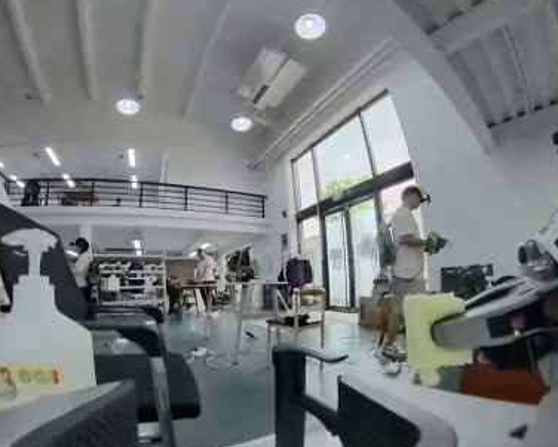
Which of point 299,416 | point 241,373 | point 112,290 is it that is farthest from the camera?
point 112,290

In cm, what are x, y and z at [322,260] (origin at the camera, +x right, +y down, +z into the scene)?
(105.0, 85.5, 530.8)

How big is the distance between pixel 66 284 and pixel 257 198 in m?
6.494

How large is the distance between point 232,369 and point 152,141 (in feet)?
19.417

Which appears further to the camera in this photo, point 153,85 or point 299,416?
point 153,85

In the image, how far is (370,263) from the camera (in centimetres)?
438.3

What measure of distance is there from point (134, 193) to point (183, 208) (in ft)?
4.326

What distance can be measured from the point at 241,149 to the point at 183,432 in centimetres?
702.2

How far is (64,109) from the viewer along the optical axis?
12.656ft

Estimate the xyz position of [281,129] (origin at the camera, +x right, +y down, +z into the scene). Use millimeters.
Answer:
(102, -2496, 6018)

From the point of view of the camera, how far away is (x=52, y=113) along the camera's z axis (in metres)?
3.702

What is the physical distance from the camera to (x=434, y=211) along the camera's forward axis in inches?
126.47

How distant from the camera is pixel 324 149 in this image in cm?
569.0

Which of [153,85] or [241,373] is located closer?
[241,373]

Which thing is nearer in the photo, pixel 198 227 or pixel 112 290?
pixel 112 290

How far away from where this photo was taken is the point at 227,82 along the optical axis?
500.1cm

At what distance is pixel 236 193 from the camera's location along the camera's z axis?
6.574 meters

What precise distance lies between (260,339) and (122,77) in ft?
20.500

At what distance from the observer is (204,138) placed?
6.171 meters

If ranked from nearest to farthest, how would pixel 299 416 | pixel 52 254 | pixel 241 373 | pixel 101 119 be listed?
pixel 299 416 < pixel 52 254 < pixel 241 373 < pixel 101 119

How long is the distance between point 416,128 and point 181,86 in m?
5.021

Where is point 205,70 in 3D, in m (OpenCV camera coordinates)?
(-1.491, -3.524, 4.597)

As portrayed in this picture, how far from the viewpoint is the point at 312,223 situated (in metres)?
5.841
